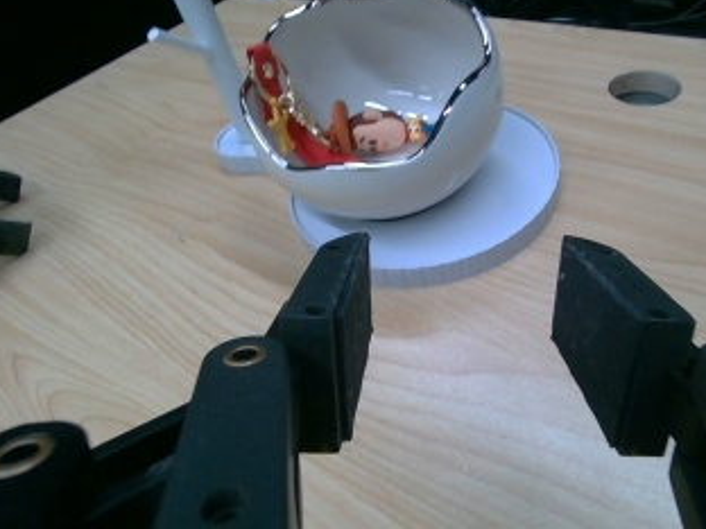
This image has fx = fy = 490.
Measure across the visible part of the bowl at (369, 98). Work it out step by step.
Physical size ≈ 13.0 cm
Edges: (240, 102), (501, 102)
Apparent size = 501 − 240 = 261 px
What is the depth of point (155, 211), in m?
0.34
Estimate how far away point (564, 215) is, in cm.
28.1
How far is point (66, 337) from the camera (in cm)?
27.6
